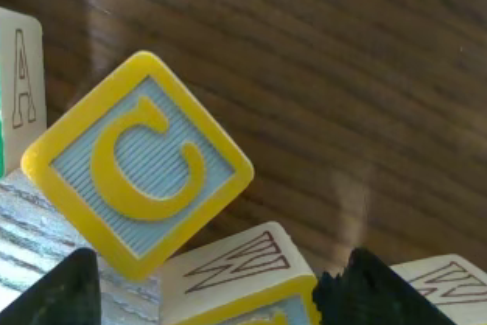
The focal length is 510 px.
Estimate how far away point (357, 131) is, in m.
0.120
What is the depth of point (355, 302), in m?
0.084
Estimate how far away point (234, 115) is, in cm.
11.7
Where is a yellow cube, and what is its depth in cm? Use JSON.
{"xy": [136, 164], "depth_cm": 8.6}
